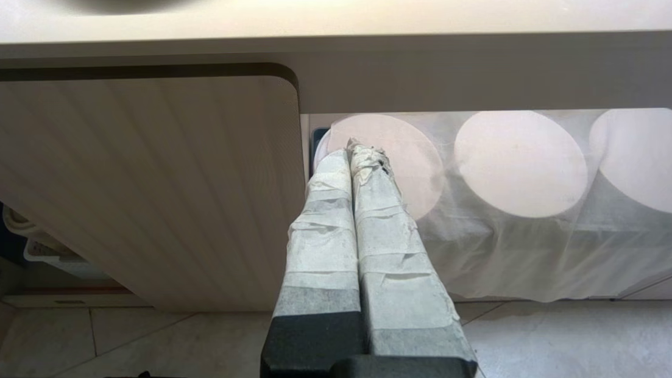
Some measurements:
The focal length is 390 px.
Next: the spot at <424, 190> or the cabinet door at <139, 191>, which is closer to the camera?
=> the cabinet door at <139, 191>
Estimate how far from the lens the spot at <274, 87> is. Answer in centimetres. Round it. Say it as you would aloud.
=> thirty-two centimetres
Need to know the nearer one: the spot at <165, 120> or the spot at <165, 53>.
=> the spot at <165, 53>
